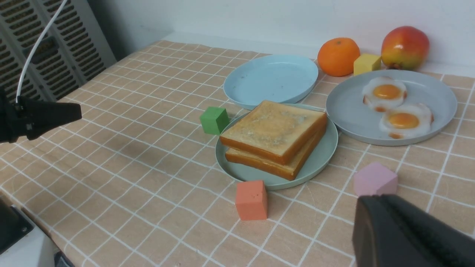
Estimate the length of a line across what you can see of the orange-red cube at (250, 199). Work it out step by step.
Actual size ≈ 4.8 cm
Edge pixels: (250, 181), (252, 220)
Size in the image = √((252 − 250)² + (220 − 181)²) = 39 px
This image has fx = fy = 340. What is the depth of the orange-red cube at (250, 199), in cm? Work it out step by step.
Distance from the camera = focal length × actual size ÷ size in the image = 340 × 4.8 ÷ 39 = 41.8 cm
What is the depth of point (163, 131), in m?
0.63
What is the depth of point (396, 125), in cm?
49.3
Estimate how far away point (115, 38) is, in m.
1.23
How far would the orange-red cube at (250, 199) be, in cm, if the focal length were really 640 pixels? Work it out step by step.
Distance from the camera = focal length × actual size ÷ size in the image = 640 × 4.8 ÷ 39 = 78.8 cm
